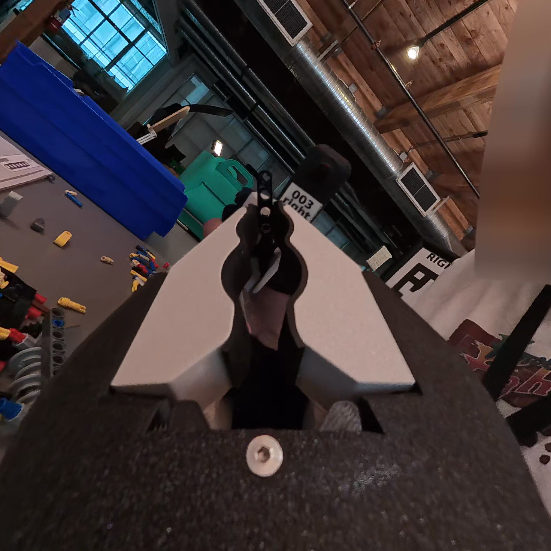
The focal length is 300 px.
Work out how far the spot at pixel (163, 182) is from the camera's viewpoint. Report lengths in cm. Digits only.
44.1

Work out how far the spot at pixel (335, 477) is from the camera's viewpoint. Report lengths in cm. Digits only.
5.1

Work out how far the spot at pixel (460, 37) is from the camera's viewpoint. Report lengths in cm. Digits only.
260.4

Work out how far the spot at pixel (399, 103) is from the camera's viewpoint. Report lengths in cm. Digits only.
383.3

